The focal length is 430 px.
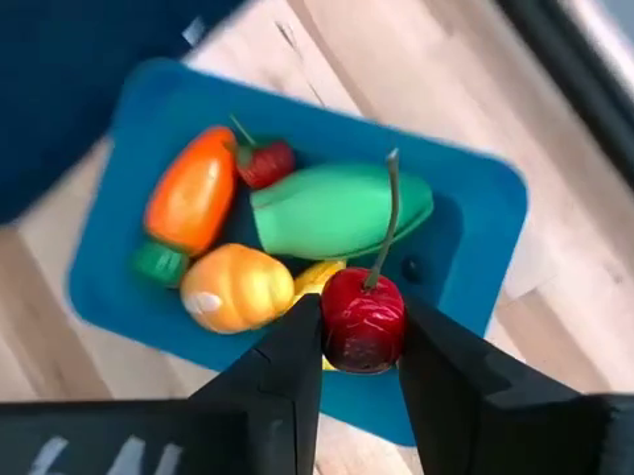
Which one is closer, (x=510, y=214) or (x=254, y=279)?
(x=510, y=214)

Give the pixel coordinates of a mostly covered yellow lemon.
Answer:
(317,276)

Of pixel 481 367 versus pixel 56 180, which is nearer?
pixel 481 367

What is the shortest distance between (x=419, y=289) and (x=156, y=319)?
0.14 meters

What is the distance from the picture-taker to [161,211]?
22.7 centimetres

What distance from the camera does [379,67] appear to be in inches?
9.88

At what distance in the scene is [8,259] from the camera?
0.920 ft

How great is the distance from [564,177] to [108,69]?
0.915 ft

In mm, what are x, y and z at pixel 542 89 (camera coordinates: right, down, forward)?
(127, -84, 238)

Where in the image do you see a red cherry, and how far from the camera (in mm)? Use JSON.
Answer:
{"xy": [362, 321], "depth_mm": 90}

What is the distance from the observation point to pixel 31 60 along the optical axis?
26.9 centimetres

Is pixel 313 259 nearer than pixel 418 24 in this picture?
Yes

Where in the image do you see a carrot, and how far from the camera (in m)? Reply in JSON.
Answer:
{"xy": [194, 194], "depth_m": 0.228}

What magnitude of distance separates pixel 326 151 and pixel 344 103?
0.05 m

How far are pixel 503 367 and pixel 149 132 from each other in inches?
7.99

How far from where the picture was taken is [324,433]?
0.25 meters

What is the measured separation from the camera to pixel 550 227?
0.24 metres

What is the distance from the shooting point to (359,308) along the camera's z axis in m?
0.09

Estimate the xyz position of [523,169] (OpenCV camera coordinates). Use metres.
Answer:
(0.116, -0.038, 0.238)

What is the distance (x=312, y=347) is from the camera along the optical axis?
7.7cm
